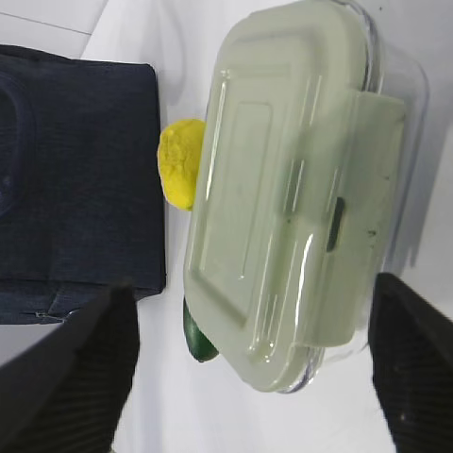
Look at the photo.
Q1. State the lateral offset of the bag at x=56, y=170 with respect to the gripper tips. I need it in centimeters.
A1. 15.0 centimeters left, more or less.

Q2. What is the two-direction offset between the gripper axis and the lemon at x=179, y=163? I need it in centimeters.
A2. The in-plane displacement from the gripper axis to the lemon at x=179, y=163 amounts to 4.3 centimeters left and 2.4 centimeters down.

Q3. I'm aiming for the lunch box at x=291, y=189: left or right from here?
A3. My answer: right.

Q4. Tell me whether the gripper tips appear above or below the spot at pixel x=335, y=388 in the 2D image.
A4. In the 2D image, the gripper tips are above the spot at pixel x=335, y=388.

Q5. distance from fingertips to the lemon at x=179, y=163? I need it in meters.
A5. The fingertips are 0.196 meters from the lemon at x=179, y=163.

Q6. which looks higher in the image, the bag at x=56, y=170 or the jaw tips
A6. In the image, the bag at x=56, y=170 appears higher than the jaw tips.

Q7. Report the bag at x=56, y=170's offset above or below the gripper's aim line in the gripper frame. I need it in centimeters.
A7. The gripper's vertical error to the bag at x=56, y=170, expressed in its own frame, is 5.1 centimeters down.

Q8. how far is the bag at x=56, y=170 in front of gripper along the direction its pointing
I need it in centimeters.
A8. About 25.4 centimeters along the axis.

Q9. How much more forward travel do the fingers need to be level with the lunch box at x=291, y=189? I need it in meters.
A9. 0.041 meters in the pointing direction.

